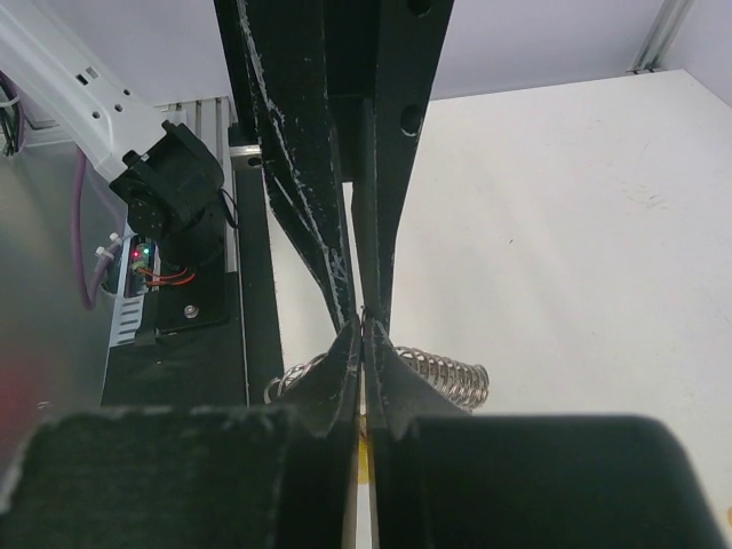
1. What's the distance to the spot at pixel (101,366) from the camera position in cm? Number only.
42.1
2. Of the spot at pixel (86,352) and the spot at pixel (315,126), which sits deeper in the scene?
spot at pixel (86,352)
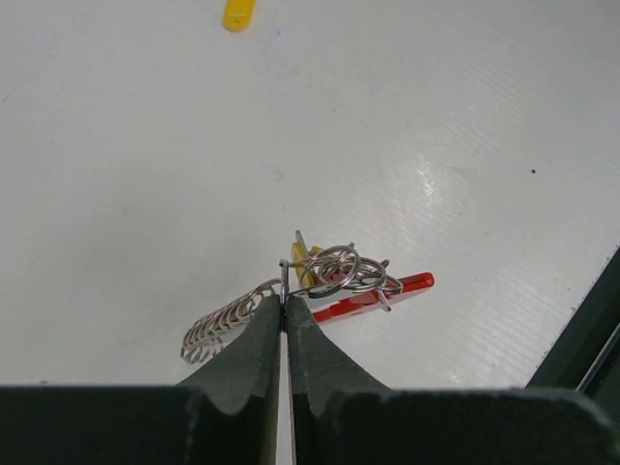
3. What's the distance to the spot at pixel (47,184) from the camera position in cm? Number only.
34.0
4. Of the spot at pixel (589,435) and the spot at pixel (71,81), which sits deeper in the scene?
spot at pixel (71,81)
